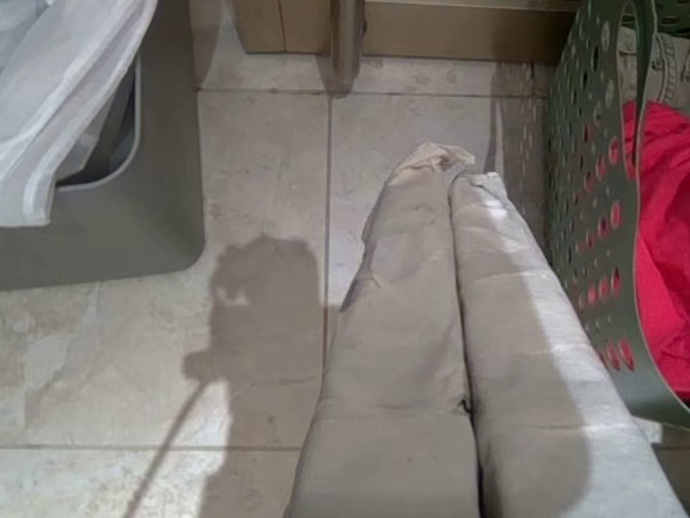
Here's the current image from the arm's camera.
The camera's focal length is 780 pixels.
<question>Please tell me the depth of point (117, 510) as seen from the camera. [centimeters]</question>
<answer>69.2 centimeters</answer>
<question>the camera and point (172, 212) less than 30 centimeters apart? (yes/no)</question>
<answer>no</answer>
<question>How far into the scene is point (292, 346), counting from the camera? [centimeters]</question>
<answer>73.6 centimeters</answer>
